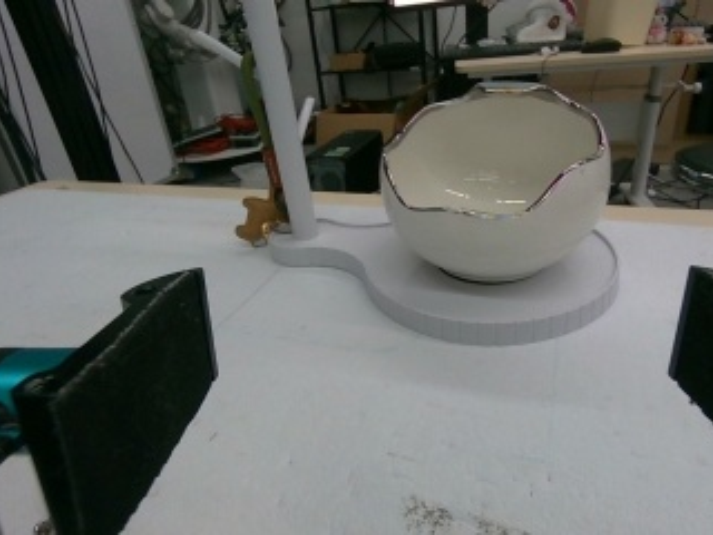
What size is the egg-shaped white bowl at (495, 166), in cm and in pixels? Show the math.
Actual size ≈ 12.7 cm
Edges: (382, 182), (609, 182)
Apparent size = 609 - 382 = 227 px
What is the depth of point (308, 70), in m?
3.16
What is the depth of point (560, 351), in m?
0.26
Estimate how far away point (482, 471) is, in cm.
19.7
